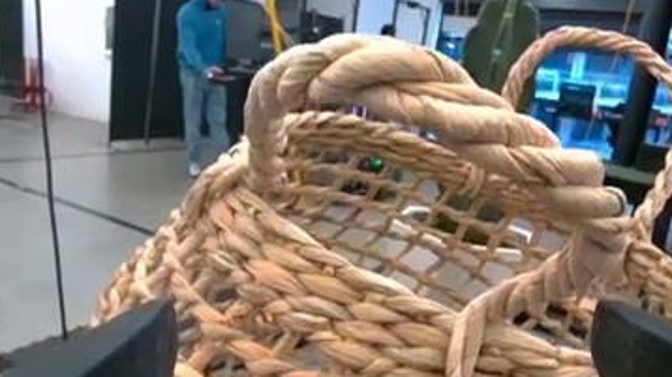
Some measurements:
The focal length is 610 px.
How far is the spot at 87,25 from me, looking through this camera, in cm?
578.6 centimeters
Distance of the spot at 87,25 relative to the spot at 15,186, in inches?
83.5 inches
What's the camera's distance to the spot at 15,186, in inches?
169.7 inches
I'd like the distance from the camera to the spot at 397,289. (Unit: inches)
7.8 inches
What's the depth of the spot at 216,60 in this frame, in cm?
495.2 centimeters
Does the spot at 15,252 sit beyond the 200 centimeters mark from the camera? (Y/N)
Y
